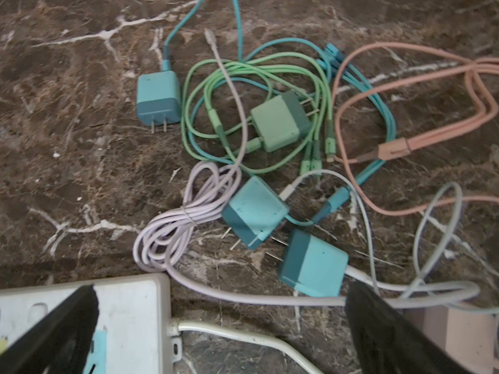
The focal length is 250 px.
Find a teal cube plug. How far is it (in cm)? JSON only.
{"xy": [311, 270], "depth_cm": 19.7}
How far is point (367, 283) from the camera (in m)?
0.202
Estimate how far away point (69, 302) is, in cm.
8.2
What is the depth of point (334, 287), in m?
0.194
